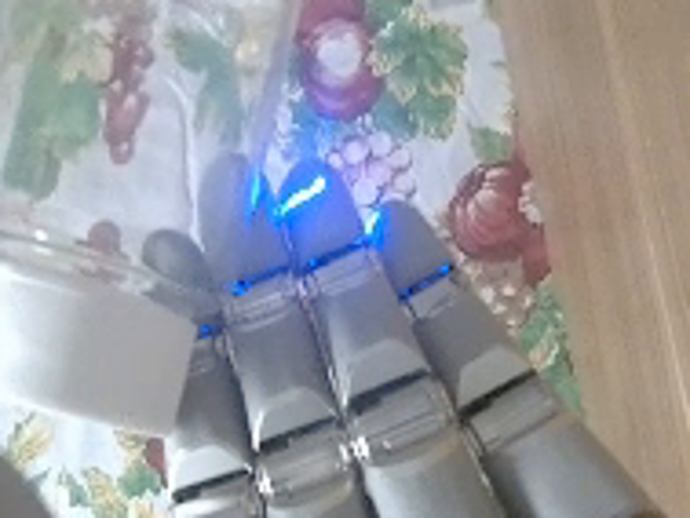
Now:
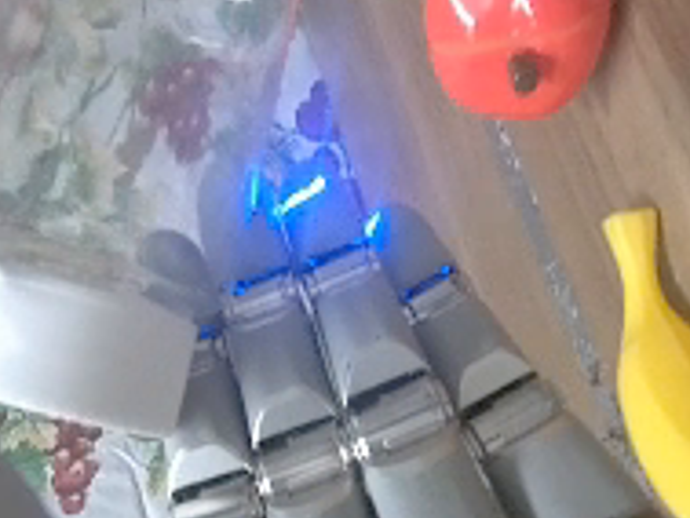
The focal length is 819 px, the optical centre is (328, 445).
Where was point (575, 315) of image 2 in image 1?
out of view
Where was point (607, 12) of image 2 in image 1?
out of view
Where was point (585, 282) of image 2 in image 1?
out of view
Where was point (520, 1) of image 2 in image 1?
out of view
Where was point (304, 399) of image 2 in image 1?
moved
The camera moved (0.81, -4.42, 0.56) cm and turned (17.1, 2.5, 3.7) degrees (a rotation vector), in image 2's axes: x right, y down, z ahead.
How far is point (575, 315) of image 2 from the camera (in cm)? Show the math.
Match in image 1: out of view, so can't triangulate
Depth by eye ≈ 33.4 cm
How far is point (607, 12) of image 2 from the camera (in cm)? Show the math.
Match in image 1: out of view, so can't triangulate
Depth by eye ≈ 24.3 cm
